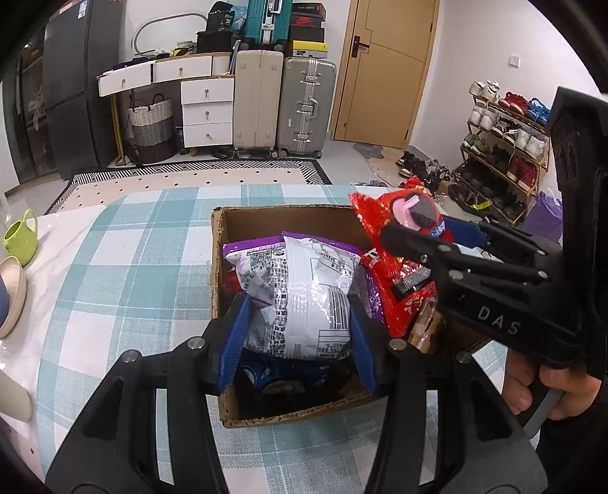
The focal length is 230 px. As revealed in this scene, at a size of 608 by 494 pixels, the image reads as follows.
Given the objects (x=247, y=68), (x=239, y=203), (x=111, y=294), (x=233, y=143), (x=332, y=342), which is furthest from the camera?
(x=233, y=143)

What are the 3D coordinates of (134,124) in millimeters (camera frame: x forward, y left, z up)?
(1457, 1396, 972)

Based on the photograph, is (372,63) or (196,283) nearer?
(196,283)

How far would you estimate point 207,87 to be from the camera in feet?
4.64

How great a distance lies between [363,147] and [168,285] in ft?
8.65

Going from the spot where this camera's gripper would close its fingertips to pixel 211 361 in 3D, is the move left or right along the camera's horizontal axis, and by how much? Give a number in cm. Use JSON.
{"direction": "left", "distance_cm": 3.1}

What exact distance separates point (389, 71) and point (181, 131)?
2.24 meters

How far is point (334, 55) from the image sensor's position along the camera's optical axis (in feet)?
5.79

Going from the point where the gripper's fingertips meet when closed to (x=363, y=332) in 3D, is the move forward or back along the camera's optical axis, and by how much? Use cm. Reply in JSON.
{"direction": "back", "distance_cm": 4.0}

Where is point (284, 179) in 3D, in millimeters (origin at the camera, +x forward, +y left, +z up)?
(1670, 99, 428)

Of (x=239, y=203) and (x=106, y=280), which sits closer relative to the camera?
(x=106, y=280)

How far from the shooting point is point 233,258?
138 mm

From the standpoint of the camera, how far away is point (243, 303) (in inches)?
4.27

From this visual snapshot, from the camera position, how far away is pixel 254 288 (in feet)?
0.41

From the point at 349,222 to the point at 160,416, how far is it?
0.30m

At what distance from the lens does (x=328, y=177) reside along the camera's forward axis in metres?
1.76

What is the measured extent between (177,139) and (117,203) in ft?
5.78

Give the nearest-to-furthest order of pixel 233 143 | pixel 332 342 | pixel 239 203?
1. pixel 332 342
2. pixel 239 203
3. pixel 233 143

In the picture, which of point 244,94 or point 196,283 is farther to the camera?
point 244,94

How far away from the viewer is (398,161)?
7.334 ft

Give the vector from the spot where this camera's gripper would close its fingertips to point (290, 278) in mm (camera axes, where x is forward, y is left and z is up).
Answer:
(-10, 3, 14)

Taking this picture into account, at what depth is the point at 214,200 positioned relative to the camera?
449 millimetres

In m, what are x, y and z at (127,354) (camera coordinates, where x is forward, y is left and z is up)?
(0.063, 0.064, -0.044)

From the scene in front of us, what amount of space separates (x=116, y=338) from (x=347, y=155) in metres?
2.32

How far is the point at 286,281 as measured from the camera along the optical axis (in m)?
0.12

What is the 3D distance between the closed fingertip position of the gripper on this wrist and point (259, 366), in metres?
0.08

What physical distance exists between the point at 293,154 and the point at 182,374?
6.948 feet
